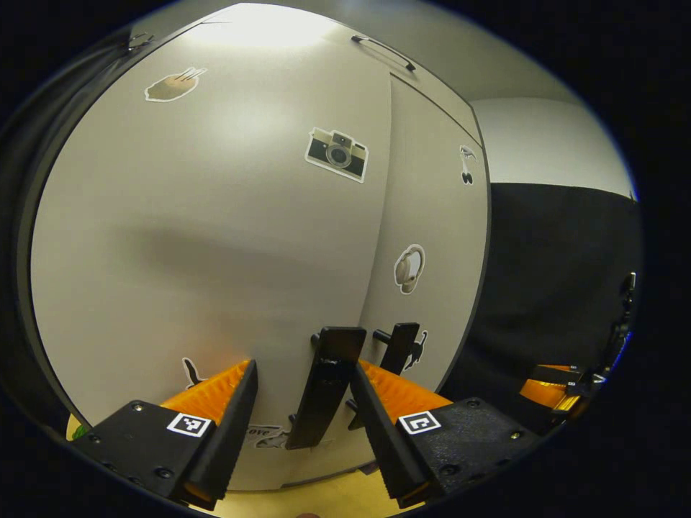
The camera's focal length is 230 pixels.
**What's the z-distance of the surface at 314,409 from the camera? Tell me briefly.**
Approximately 12.4 centimetres.

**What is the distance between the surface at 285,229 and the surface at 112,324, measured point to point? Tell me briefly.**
~13.7 centimetres

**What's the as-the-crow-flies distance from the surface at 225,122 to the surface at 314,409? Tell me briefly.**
Around 22.7 centimetres.

